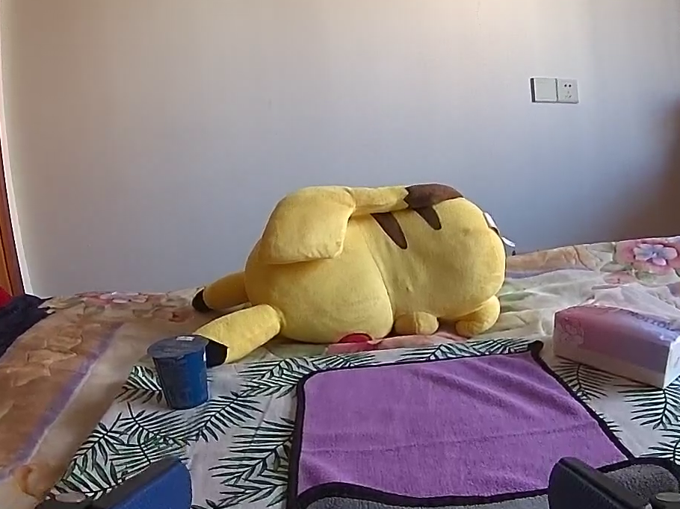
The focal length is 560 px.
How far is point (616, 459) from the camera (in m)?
0.438
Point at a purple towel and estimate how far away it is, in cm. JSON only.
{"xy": [412, 458], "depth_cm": 46.9}
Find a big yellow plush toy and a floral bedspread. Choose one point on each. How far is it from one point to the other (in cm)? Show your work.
Big yellow plush toy: at (341, 263), depth ≈ 77.3 cm
Floral bedspread: at (13, 431), depth ≈ 53.7 cm
Offset across the image ≈ 42.5 cm
Depth offset = 77.3 − 53.7 = 23.6 cm
Straight-line distance = √(offset across the image² + depth offset²) = √(42.5² + 23.6²) = 48.6 cm
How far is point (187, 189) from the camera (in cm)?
174.9
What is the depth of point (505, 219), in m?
1.855
